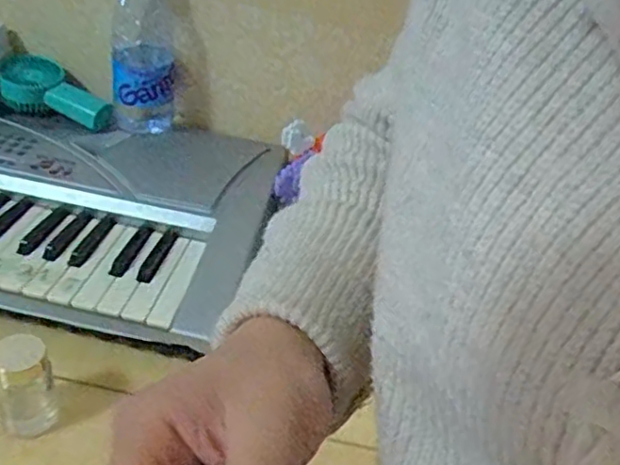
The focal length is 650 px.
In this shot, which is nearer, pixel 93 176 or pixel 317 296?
pixel 317 296

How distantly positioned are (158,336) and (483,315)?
429mm

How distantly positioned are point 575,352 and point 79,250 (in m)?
0.544

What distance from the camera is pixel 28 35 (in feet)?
2.538

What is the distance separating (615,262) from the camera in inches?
5.63

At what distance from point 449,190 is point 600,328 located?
60 mm

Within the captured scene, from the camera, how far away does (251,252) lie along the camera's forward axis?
2.089 ft

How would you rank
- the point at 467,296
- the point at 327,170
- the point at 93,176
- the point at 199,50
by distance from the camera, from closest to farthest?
the point at 467,296
the point at 327,170
the point at 93,176
the point at 199,50

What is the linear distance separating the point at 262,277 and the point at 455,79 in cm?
12.2

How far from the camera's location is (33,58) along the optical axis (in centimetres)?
77.3

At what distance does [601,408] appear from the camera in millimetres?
124

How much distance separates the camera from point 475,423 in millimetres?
180

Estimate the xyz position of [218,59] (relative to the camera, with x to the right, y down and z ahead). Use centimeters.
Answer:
(-11.1, -20.9, 77.1)

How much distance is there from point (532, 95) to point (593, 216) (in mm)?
39

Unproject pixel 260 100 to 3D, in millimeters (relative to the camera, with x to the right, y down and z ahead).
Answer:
(-60, -160, 776)

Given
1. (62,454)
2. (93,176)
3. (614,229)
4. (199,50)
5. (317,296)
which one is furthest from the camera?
(199,50)

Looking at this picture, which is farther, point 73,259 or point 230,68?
point 230,68

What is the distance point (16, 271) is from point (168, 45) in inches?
12.68

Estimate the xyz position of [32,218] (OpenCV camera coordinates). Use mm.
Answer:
(-282, -14, 641)

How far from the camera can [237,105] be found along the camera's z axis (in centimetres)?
78.5

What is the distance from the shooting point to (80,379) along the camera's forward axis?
0.566 meters

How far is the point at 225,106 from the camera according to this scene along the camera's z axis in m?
0.784

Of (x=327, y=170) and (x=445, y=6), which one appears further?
(x=327, y=170)
